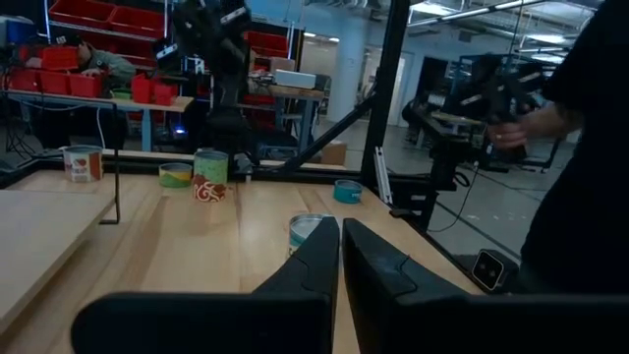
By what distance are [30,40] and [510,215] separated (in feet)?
14.546

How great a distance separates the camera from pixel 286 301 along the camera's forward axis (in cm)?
3.7

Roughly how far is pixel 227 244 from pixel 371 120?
1.626ft

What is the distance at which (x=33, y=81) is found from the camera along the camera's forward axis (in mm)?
2122

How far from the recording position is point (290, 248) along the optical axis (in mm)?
478

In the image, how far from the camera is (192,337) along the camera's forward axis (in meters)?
0.035

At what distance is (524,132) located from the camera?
21.57 inches

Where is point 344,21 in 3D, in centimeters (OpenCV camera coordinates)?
(41.2, -233.5, 466.0)

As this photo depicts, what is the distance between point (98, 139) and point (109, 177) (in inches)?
96.02

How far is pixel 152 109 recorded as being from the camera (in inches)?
93.65

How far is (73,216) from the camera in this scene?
384 mm

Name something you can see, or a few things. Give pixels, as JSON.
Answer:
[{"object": "person", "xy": [590, 147]}]

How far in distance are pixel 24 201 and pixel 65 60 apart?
8.283 ft

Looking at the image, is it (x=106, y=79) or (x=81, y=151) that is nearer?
(x=81, y=151)

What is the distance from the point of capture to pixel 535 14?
14.466 feet

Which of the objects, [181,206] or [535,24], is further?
[535,24]

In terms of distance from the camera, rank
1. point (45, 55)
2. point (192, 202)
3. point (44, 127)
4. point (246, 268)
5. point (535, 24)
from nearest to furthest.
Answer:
point (246, 268)
point (192, 202)
point (45, 55)
point (44, 127)
point (535, 24)

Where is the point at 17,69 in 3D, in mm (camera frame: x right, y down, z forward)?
(-1993, -736, 2100)
